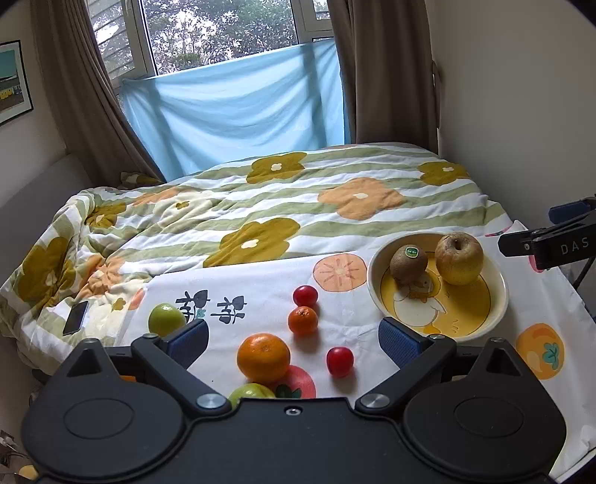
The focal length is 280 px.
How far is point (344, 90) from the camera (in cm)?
129.8
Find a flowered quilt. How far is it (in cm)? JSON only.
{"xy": [340, 198], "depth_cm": 92.5}
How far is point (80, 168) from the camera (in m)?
1.271
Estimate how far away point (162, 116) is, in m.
1.379
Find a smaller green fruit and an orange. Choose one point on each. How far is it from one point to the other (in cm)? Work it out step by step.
Smaller green fruit: at (166, 318), depth ≈ 33.6 cm
Orange: at (263, 355), depth ≈ 27.5 cm
Gap across the image ≈ 13.9 cm
Depth gap = 33.6 − 27.5 = 6.1 cm
Straight-line distance = √(gap across the image² + depth gap²) = √(13.9² + 6.1²) = 15.2 cm
